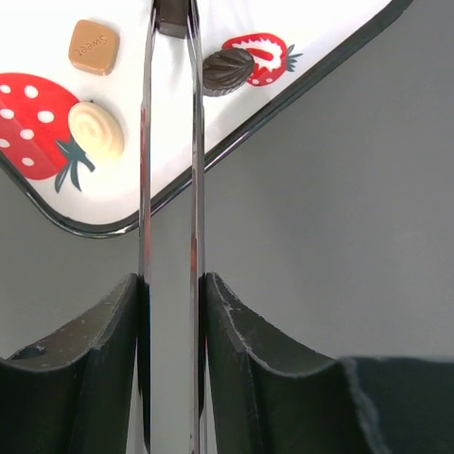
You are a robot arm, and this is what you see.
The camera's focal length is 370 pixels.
> Which direction, right or left, would you tug the cream swirl @ (x=97, y=130) to get it nearer the middle of the image?
Right
> If the caramel square @ (x=93, y=46) were slid sideways to the farther side edge of the photo, which edge would it reach, right or left?
Right
